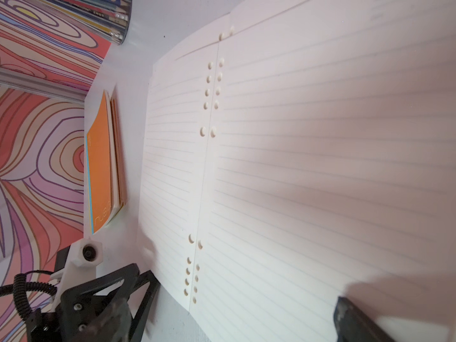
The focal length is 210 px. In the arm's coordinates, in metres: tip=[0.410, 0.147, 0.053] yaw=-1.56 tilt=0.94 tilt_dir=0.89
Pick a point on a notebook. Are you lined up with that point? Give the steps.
Notebook: at (342, 124)
Where the gripper would land, going straight down: (286, 289)
Gap right in the image ~ 0.035 m
Gap up in the image ~ 0.080 m
Image right, in the arm's axes = (cos(yaw), sin(yaw)) = (cos(-1.56), sin(-1.56)) = (0.011, -1.000)
Image up, in the arm's axes = (-sin(yaw), cos(yaw)) = (1.000, 0.011)
Move = gap right * image right + gap up * image up = 0.035 * (0.011, -1.000) + 0.080 * (1.000, 0.011) = (0.080, -0.034) m
New position = tip + move = (0.410, 0.147) + (0.080, -0.034) = (0.490, 0.113) m
Distance to move = sqrt(0.080**2 + (-0.034)**2) = 0.087 m
Lined up (within 0.02 m)? 0.087 >= 0.02, so no
